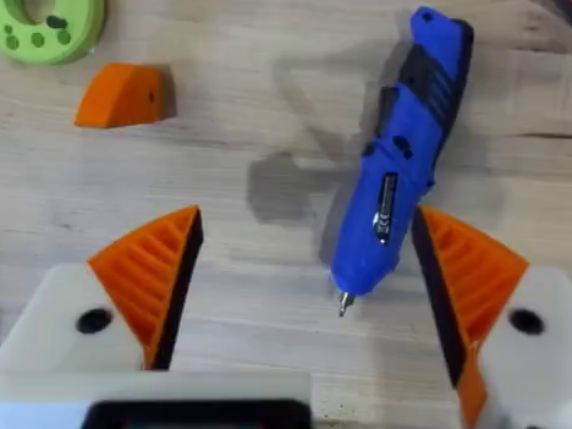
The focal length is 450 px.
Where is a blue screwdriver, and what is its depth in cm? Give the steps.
Pixel: (419, 100)
Edges: (356, 296), (446, 17)
Size in pixels = √((446 - 356)² + (296 - 17)²) = 293 px
Real size ≈ 19.9 cm
Distance = focal length × real size / size in pixels = 450 × 19.9 / 293 = 30.6 cm
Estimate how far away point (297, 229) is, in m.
0.357
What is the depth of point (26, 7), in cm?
32.5
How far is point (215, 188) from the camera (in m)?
0.352
